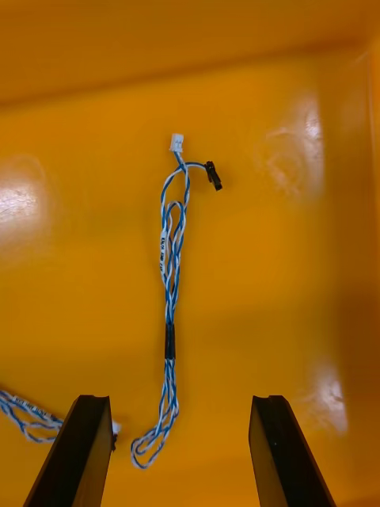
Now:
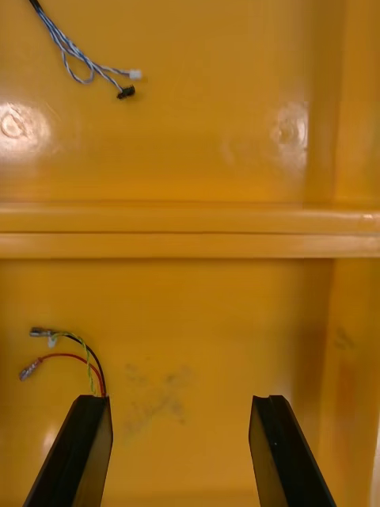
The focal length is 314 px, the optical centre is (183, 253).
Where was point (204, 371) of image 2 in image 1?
out of view
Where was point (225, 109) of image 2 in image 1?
[236, 427]
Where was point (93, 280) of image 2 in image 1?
out of view
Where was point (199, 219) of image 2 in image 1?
out of view
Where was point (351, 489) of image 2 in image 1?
out of view
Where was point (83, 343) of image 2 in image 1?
out of view
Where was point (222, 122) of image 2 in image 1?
[235, 441]
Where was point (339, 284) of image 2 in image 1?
out of view
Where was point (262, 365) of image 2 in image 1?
out of view
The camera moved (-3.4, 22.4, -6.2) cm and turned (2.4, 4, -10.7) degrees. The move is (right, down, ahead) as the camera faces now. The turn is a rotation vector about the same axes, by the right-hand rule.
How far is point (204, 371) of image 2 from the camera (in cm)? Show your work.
Same point in image 1: out of view, so can't triangulate
Estimated depth ≈ 27.0 cm
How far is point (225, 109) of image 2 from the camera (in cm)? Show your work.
Same point in image 1: (236, 427)
Lens distortion: small
Without the rotation = (236, 427) rotated by (-2.4, -4, 10.7) degrees = (180, 448)
Parallax in y = 448 - 109 = 339 px
Pixels from centre = 448 - 253 = 195 px
Depth = (focal length · move down - pixels from centre · move ahead) / parallax = (314 · 22.4 - 195 · (-6.2)) / 339 = (7033.6 - (-1209)) / 339 = 8242.6 / 339 = 24.3 cm
